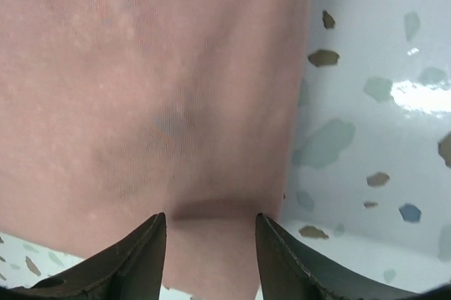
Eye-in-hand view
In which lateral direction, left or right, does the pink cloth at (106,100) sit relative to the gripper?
Left.
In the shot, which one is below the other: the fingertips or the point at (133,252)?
The point at (133,252).
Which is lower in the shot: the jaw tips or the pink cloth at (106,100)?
The jaw tips.
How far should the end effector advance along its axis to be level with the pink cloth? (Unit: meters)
About 0.042 m.
